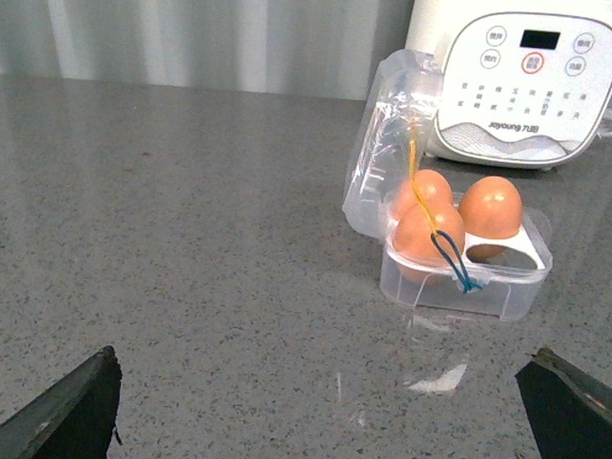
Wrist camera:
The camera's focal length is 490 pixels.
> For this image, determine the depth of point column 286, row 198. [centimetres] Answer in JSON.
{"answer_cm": 44.4}
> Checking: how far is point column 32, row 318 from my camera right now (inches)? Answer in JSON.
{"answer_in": 10.8}
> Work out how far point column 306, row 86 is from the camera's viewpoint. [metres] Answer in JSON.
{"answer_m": 0.768}
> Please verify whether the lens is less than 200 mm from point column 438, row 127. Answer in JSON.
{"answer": false}
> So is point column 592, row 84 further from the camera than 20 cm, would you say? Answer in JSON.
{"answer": true}
